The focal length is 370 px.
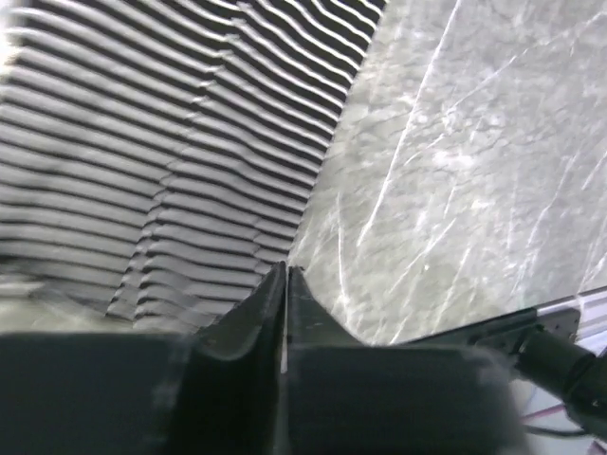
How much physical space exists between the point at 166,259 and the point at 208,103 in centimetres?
10.2

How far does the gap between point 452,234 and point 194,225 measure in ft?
0.780

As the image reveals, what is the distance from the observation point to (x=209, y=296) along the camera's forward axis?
0.258 metres

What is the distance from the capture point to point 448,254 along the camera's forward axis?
1.158 feet

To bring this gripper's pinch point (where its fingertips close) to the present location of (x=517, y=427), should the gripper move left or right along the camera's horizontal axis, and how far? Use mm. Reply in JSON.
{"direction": "right", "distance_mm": 23}

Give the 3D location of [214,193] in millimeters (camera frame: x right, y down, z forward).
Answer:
(-57, -24, 242)

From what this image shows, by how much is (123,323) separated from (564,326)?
503 millimetres

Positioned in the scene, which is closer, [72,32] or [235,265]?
[72,32]

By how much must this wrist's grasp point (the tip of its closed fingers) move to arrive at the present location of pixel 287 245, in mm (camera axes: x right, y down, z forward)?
(-5, -7, 126)

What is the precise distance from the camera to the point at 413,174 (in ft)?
1.021

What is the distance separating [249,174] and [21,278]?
0.476 feet

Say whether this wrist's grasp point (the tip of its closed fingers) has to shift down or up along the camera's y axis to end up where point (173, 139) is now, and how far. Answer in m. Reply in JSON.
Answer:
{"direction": "up", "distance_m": 0.072}

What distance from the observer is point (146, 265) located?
0.234m

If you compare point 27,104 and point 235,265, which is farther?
point 235,265

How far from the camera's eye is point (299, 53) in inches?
9.63

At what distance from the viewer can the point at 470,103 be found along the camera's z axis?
320mm

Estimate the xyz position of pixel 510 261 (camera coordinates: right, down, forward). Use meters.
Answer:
(0.226, 0.034, 0.399)

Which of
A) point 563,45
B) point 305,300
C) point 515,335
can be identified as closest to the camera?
point 305,300

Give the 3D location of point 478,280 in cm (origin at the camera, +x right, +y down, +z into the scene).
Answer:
(18.2, 5.2, 38.2)

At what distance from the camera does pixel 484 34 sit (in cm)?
30.9

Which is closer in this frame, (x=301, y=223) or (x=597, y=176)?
(x=301, y=223)

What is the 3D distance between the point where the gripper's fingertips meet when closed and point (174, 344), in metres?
0.116

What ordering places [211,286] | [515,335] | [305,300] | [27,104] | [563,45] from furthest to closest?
[515,335]
[563,45]
[211,286]
[27,104]
[305,300]

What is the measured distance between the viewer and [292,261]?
280 mm

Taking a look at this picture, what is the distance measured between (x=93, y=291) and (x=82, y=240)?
33 mm

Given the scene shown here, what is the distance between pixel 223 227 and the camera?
0.822 feet

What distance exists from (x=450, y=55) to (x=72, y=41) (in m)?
0.266
